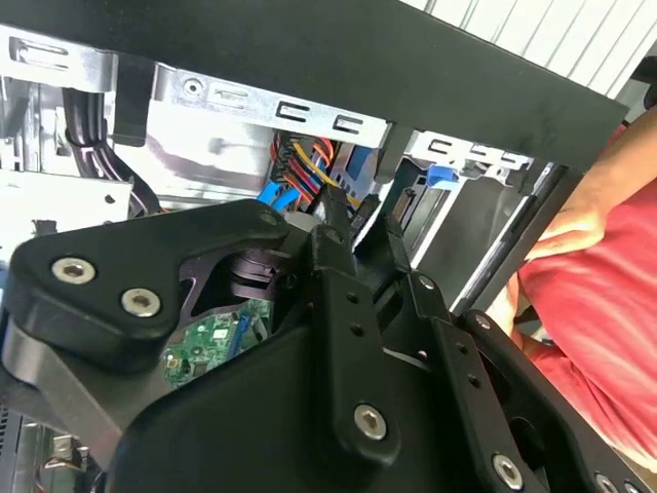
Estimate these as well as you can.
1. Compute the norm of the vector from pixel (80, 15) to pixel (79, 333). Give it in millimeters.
80 millimeters.
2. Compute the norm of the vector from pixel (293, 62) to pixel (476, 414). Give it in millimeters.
106 millimeters.
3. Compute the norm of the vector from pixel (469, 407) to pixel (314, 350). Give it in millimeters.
31 millimeters.
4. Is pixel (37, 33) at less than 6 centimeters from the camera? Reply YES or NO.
NO.
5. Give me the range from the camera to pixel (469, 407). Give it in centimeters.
7.5 centimeters.
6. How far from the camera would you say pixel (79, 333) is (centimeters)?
6.2 centimeters.
